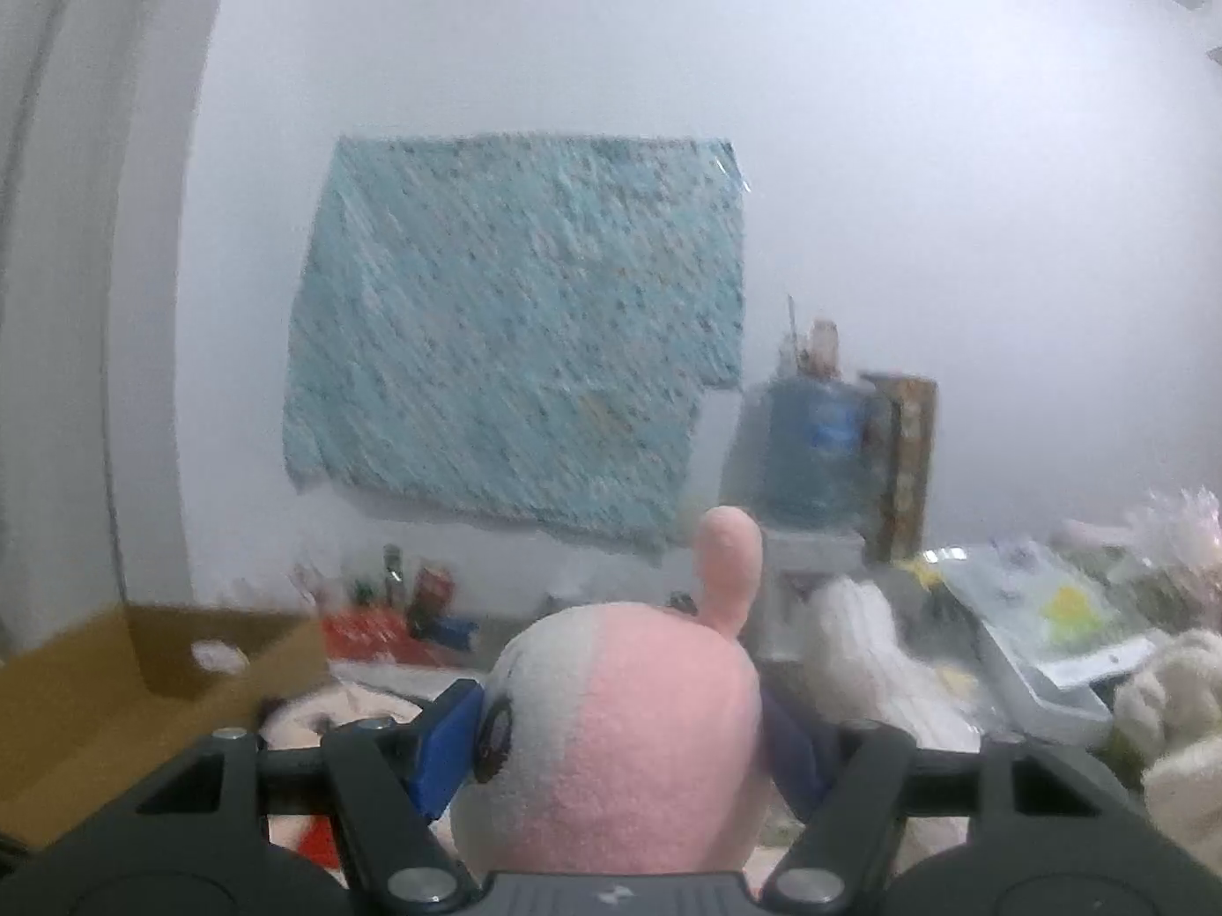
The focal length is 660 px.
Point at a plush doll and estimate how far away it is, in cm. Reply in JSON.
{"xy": [618, 757], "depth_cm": 10.8}
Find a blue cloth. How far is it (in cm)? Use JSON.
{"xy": [515, 315], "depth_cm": 181.3}
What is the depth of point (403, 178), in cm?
173.0
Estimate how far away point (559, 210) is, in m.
1.74
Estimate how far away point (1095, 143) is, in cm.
148.1
